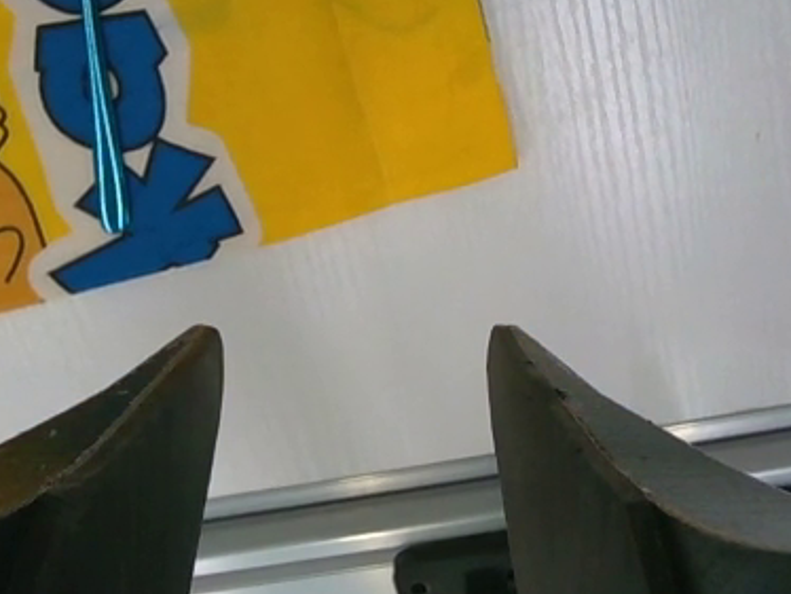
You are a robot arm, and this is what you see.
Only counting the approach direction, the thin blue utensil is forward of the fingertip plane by one hundred eight millimetres.
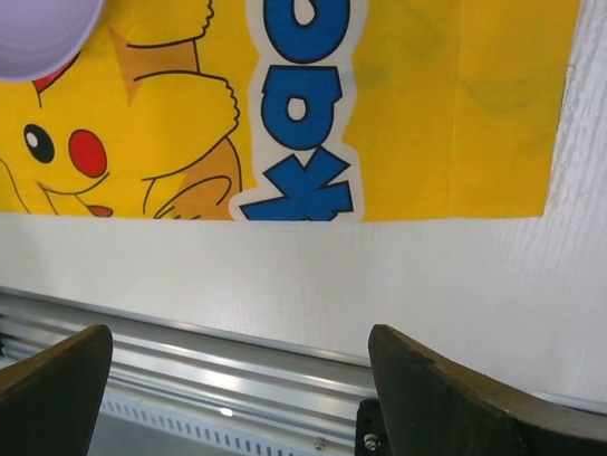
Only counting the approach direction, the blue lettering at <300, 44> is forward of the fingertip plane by one hundred fifty-two millimetres.
